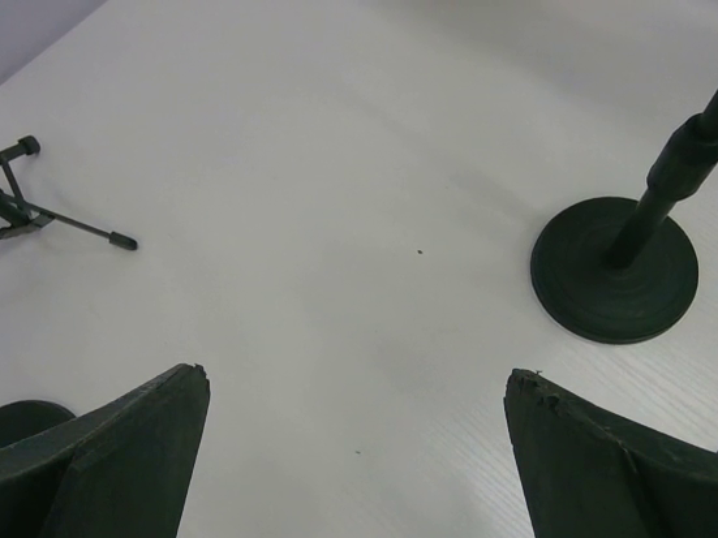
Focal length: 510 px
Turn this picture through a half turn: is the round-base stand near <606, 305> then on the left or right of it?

Left

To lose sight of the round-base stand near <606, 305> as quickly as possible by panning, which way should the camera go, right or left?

Left

